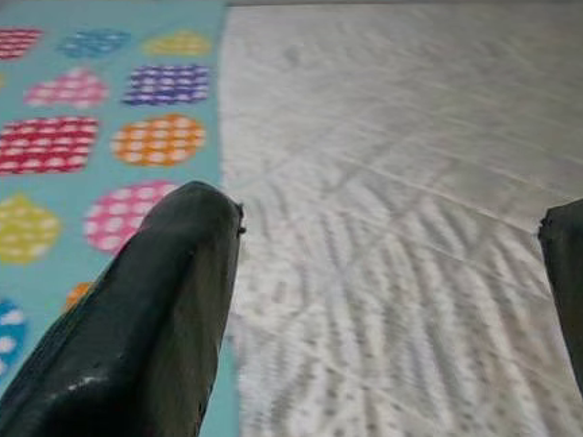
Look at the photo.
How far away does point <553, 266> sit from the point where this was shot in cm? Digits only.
9.4
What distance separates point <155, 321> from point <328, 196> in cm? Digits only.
63.1
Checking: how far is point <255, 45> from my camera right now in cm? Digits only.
104.6
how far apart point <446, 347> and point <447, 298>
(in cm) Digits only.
6.1
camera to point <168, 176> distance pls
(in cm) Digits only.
73.1
